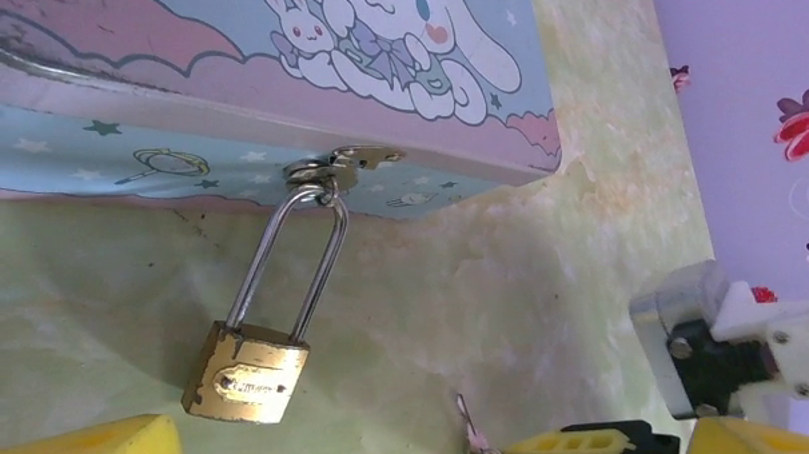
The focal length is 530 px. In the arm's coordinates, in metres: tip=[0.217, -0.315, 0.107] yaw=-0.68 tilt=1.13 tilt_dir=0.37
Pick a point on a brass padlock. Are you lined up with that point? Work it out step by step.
Brass padlock: at (250, 366)
Going straight down, the gripper lands at: (223, 425)
Error right in the image ≈ 0.002 m
Error up in the image ≈ 0.015 m
Image right, in the arm's axes = (cos(yaw), sin(yaw)) = (cos(-0.68), sin(-0.68)) = (0.778, -0.629)
Image up, in the arm's axes = (-sin(yaw), cos(yaw)) = (0.629, 0.778)
Move = error right × image right + error up × image up = 0.002 × (0.778, -0.629) + 0.015 × (0.629, 0.778) = (0.011, 0.010) m
Target = tip + move = (0.217, -0.315) + (0.011, 0.010) = (0.228, -0.305) m
Length of the move = √(0.011² + 0.010²) = 0.015 m
Lined up (within 0.02 m)? 0.015 < 0.02, so yes
